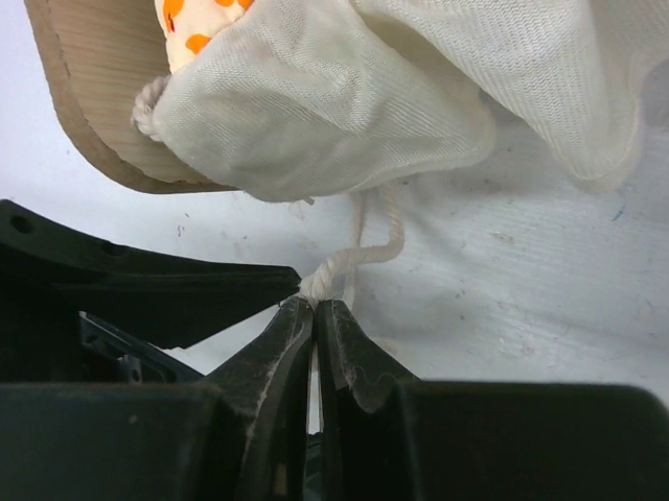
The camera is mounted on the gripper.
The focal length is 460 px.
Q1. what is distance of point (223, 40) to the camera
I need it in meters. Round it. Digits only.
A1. 0.12

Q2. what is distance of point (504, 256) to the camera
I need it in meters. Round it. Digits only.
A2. 0.22

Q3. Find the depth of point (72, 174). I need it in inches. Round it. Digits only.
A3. 17

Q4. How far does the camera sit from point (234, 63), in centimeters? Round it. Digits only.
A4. 12

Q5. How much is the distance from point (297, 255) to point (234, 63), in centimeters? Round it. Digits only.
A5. 17

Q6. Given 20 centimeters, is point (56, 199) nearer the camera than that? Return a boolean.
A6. False

